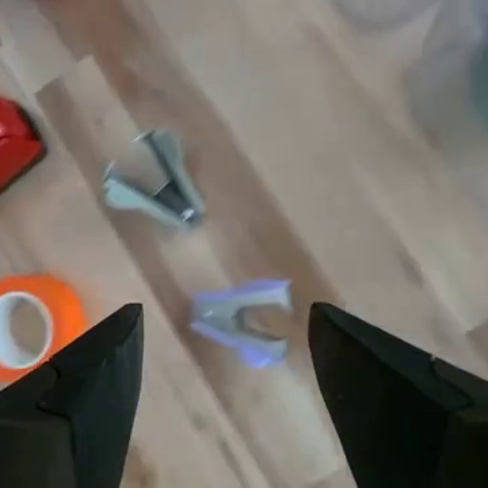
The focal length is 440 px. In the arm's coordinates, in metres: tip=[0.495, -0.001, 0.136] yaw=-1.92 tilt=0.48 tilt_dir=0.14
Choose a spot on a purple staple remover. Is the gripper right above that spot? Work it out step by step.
Purple staple remover: pixel (217, 313)
Where the gripper would land: (268, 294)
Gap right in the image ≈ -0.029 m
Gap up in the image ≈ -0.012 m
Image right, in the arm's axes = (cos(yaw), sin(yaw)) = (cos(-1.92), sin(-1.92)) = (-0.342, -0.940)
Image up, in the arm's axes = (-sin(yaw), cos(yaw)) = (0.940, -0.342)
Move = gap right * image right + gap up * image up = -0.029 * (-0.342, -0.940) + (-0.012) * (0.940, -0.342) = (-0.001, 0.031) m
Goal = tip + move = (0.495, -0.001) + (-0.001, 0.031) = (0.494, 0.030) m
Distance to move = sqrt((-0.001)^2 + 0.031^2) = 0.031 m
Lined up (within 0.02 m)? 0.031 >= 0.02, so no
